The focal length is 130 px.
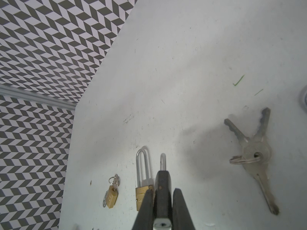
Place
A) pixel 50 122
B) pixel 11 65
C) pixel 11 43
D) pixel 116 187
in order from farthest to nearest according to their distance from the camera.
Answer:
pixel 50 122, pixel 11 65, pixel 11 43, pixel 116 187

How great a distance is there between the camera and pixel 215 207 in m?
0.103

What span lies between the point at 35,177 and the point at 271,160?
2.560 feet

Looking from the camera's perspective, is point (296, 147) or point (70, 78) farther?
point (70, 78)

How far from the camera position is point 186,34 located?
0.172 meters

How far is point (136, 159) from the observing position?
0.201 metres

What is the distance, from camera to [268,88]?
0.093 metres

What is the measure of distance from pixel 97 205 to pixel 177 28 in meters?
0.369

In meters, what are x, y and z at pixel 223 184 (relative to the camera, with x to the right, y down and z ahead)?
(0.059, 0.056, 0.103)

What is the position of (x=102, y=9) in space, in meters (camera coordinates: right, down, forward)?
(-0.139, -0.273, 0.381)

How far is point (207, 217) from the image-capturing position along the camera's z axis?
0.349 ft

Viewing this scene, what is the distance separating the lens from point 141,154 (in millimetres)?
200

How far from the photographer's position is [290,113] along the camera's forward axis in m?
0.081

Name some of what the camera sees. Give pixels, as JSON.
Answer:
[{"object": "dark padlock", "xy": [161, 183]}]

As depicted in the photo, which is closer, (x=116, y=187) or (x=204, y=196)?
(x=204, y=196)

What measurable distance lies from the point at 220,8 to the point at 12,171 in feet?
2.630

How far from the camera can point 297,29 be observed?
87 mm

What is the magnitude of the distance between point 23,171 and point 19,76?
36.0 cm
